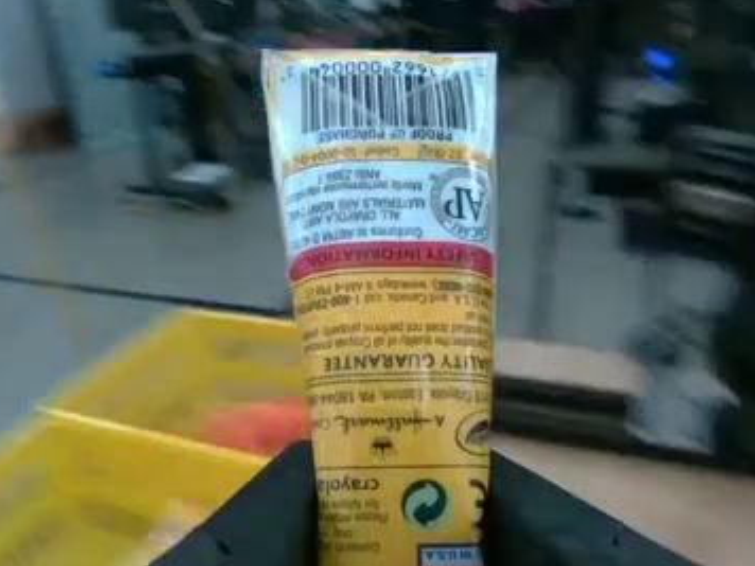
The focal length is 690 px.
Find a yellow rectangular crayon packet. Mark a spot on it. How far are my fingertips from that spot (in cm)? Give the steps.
Where the fingertips would meet: at (387, 464), depth ≈ 11.0 cm
Yellow rectangular crayon packet: at (387, 295), depth ≈ 8.7 cm
Forward = object depth - fingertip depth = 8.7 - 11.0 = -2.3 cm
Right of the fingertips ≈ -0.2 cm
Down from the fingertips ≈ -2.5 cm
Total distance = sqrt(forward^2 + right^2 + down^2) = sqrt((-2.3)^2 + (-0.2)^2 + (-2.5)^2) = 3.4 cm
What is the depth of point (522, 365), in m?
0.688
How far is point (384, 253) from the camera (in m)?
0.087
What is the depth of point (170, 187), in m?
4.375
